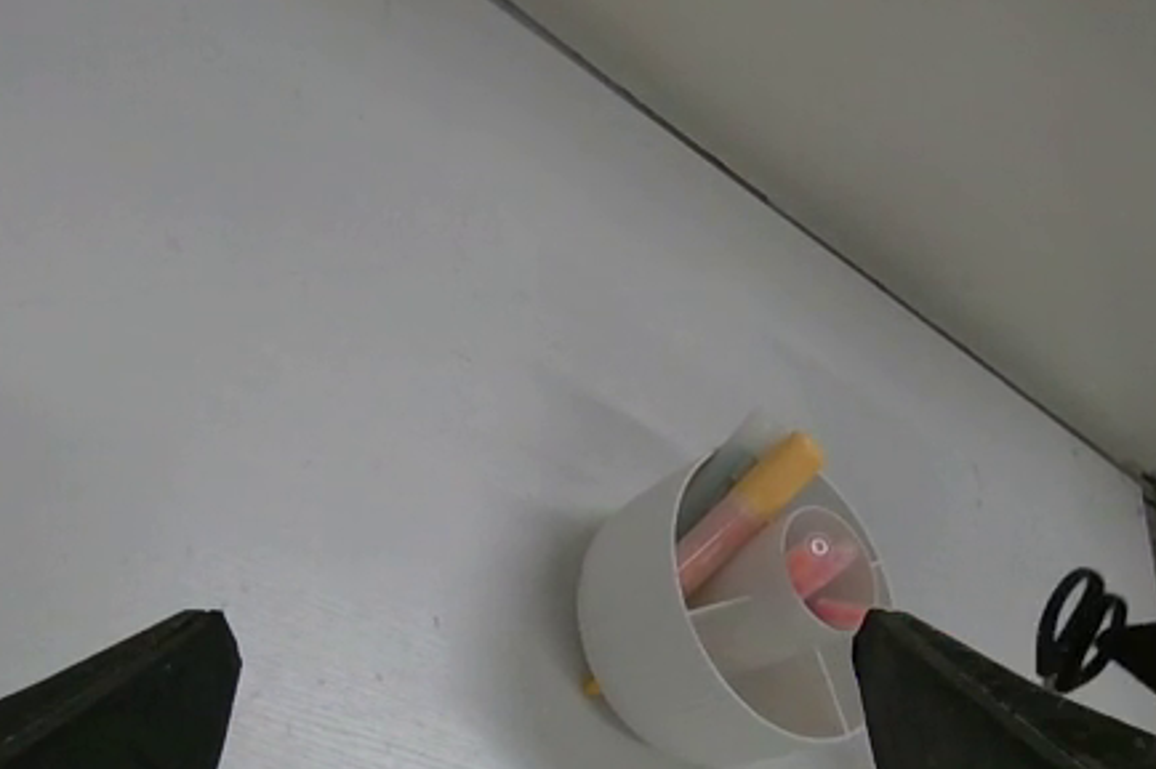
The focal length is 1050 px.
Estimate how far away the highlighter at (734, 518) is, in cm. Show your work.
True span ≈ 8.6 cm
Edge pixels: (677, 574), (815, 441)
Span in pixels = √((815 - 677)² + (574 - 441)²) = 192 px
Depth = focal length × true span / span in pixels = 1050 × 8.6 / 192 = 47.0 cm
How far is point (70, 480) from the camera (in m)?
0.403
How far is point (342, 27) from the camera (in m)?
0.574
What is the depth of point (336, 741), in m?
0.430
